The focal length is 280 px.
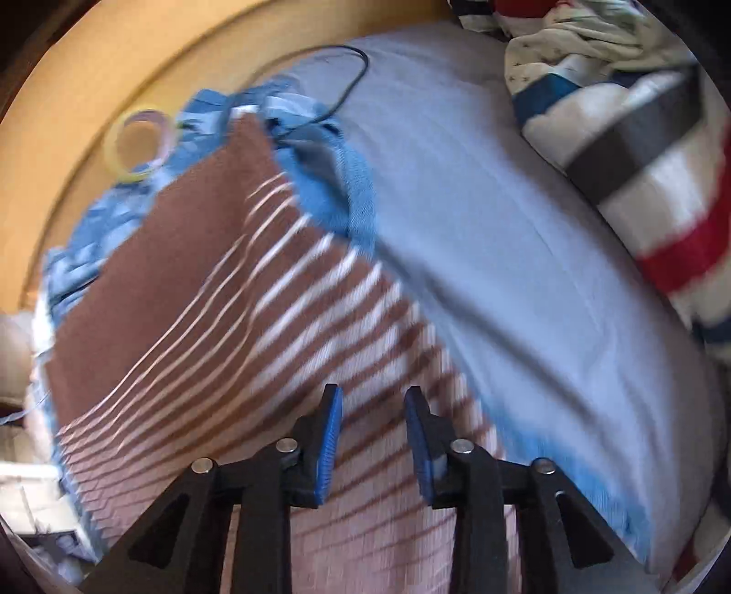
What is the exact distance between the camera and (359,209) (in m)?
0.146

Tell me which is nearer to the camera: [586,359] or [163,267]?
[586,359]

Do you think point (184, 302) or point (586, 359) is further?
point (184, 302)

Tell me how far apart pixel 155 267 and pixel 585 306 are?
0.862 ft

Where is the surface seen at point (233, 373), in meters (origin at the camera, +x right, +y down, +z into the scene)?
(-0.068, 0.030, 0.131)

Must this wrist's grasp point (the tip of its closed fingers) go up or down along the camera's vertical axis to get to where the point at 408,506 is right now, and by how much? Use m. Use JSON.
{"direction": "down", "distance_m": 0.044}

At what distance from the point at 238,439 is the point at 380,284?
0.339ft

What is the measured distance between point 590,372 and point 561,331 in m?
0.028

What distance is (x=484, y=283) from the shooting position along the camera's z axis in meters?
0.125

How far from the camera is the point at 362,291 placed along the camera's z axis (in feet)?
0.411

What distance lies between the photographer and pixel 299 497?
0.220ft

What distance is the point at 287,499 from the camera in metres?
0.064

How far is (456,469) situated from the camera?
71 millimetres

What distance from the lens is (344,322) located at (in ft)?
0.409

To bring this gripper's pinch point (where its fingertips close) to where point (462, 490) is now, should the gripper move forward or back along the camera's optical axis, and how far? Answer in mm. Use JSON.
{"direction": "back", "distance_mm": 65}

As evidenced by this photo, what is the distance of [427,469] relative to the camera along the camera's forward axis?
7.3 cm

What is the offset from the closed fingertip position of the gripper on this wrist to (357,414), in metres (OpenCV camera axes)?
(-0.005, 0.006, -0.014)

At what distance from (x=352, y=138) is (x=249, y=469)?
193 mm

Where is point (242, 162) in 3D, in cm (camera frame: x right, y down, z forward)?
(-7.9, -9.8, 14.9)

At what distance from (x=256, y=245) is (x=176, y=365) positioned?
0.090 m

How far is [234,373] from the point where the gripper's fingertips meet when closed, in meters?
0.069

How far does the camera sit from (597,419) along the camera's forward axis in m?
0.100

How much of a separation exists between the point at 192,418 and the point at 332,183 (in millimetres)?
159

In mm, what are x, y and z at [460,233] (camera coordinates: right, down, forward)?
(47, -41, 133)
